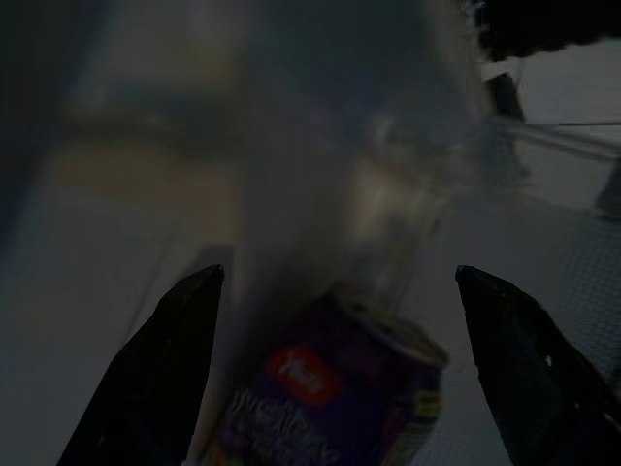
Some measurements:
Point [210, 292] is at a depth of 9.5 cm.
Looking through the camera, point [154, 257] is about 10.9 cm away.
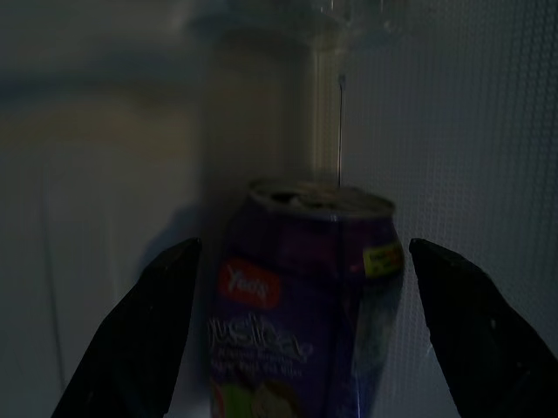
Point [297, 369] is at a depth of 8.9 cm.
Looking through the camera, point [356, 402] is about 9.5 cm away.
